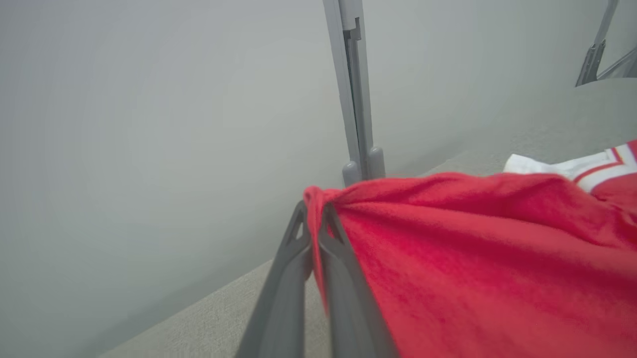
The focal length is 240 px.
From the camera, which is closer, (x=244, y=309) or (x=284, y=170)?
(x=244, y=309)

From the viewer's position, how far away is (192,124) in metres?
0.36

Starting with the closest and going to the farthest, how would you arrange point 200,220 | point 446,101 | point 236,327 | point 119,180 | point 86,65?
point 236,327 < point 86,65 < point 119,180 < point 200,220 < point 446,101

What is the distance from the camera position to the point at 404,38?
1.553 feet

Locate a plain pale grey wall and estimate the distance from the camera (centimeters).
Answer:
[150, 124], 33.2 centimeters

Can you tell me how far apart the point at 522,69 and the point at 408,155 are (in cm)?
44.4

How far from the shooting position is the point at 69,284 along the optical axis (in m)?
0.37

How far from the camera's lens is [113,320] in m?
0.43

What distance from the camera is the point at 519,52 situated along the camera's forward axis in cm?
64.9

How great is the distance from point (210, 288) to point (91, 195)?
285 mm

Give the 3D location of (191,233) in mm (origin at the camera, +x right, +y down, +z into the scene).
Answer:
(-224, 108, 435)

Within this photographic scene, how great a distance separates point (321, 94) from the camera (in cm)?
44.2

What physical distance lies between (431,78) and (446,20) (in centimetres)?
11.7

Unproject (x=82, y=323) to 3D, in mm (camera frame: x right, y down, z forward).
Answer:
(-409, 263, 403)

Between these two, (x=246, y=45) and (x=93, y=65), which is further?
(x=246, y=45)

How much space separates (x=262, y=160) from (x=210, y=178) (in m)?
0.09

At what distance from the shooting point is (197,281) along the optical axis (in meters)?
0.48

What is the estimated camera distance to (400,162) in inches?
25.46
